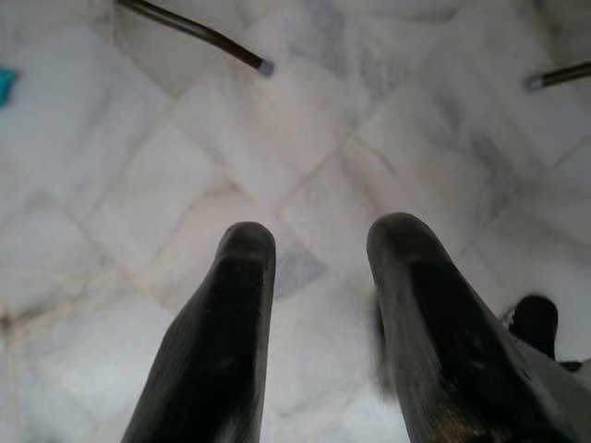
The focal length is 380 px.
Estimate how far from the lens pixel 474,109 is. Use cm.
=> 65.7 cm.
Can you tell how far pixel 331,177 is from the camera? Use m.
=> 0.668 m.
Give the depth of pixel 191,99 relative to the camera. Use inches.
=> 27.4 in.
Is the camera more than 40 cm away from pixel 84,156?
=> Yep.
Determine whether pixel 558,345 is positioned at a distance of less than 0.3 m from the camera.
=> Nope.
